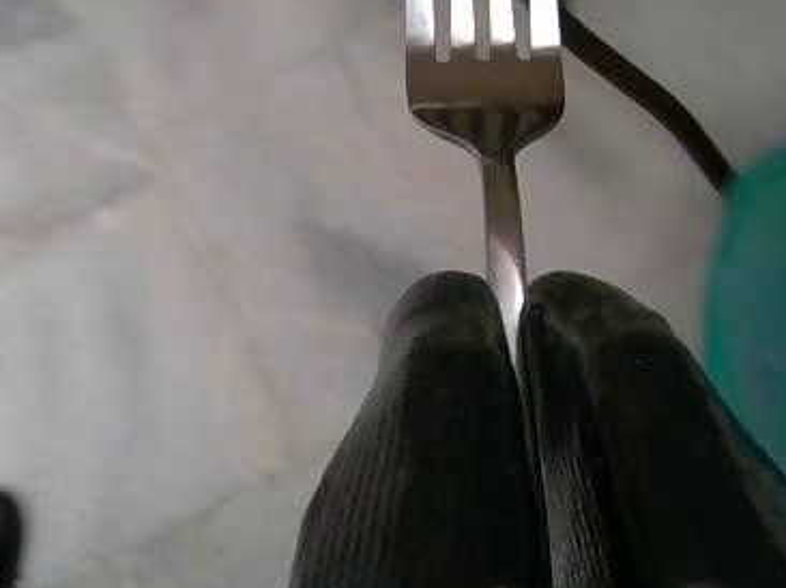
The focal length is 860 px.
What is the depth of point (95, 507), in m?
0.654
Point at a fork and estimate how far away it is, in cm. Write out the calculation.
Pixel: (490, 97)
Edges: (410, 109), (562, 97)
Span in pixels = √((562 − 410)² + (109 − 97)²) = 152 px
Actual span ≈ 2.1 cm
Distance from the camera = focal length × actual span ÷ span in pixels = 860 × 2.1 ÷ 152 = 11.9 cm
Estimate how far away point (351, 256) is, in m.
0.711
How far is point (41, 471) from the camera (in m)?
0.665
